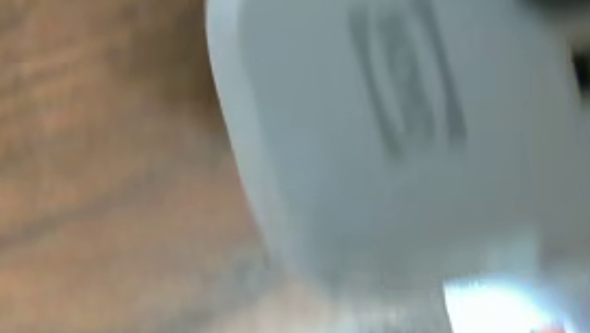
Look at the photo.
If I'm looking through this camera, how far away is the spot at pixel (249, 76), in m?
0.079 m, roughly.
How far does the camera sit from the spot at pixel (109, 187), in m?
Roughly 0.152 m.
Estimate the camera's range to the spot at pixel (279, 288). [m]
Depth: 0.142 m.
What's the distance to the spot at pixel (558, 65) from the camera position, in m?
0.070 m from the camera.
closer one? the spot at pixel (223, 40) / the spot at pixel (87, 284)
That's the spot at pixel (223, 40).
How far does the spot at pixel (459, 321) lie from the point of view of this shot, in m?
The camera is 0.111 m from the spot at pixel (459, 321).
